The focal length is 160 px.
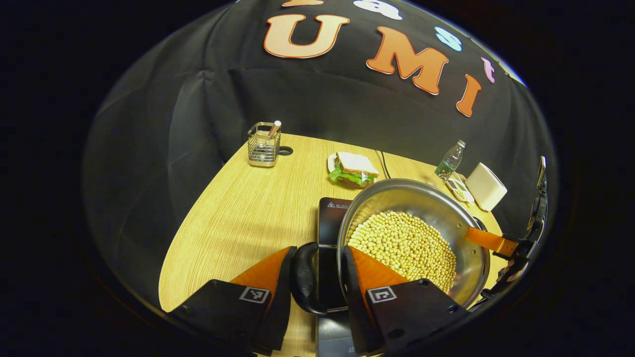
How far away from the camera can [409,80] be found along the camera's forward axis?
1.372 feet

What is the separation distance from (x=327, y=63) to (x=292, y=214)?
56.3 cm

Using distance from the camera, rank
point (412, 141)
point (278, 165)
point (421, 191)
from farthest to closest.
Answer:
point (412, 141), point (278, 165), point (421, 191)

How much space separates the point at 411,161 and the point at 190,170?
3.061 feet

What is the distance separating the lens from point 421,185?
18.5cm

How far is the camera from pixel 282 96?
1.687 ft

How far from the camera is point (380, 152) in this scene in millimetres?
577

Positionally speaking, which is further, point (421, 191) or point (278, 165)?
point (278, 165)

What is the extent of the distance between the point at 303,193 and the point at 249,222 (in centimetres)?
12.4

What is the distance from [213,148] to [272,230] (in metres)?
0.624

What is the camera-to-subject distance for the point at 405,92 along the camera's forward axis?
18.03 inches

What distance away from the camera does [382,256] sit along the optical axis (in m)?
0.149

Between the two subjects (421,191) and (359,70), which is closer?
(421,191)

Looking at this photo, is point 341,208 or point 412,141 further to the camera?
point 412,141

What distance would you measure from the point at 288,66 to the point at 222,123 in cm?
39.7

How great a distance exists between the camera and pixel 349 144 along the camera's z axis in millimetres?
633

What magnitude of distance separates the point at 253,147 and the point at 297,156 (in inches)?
5.56

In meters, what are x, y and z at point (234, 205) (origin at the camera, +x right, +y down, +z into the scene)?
(-0.145, 0.051, 0.251)

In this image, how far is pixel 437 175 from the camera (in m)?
0.420

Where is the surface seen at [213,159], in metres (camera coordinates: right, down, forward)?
(-0.492, -0.112, 0.634)

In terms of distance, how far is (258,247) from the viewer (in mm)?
200

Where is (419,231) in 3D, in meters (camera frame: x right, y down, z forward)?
(0.147, 0.084, 0.182)

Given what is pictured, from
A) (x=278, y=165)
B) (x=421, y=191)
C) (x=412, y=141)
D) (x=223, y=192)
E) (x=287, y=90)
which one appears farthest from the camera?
(x=412, y=141)
